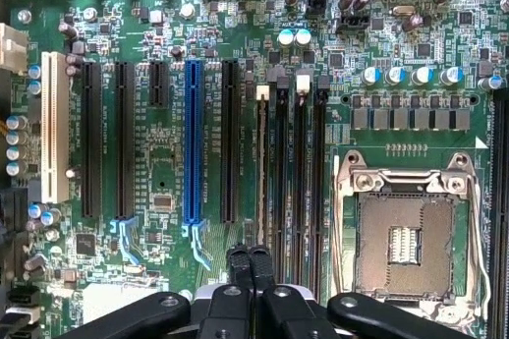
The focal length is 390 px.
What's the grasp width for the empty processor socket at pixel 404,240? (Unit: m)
~0.047 m.
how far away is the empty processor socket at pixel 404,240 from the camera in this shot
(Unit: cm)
~20.8 cm.
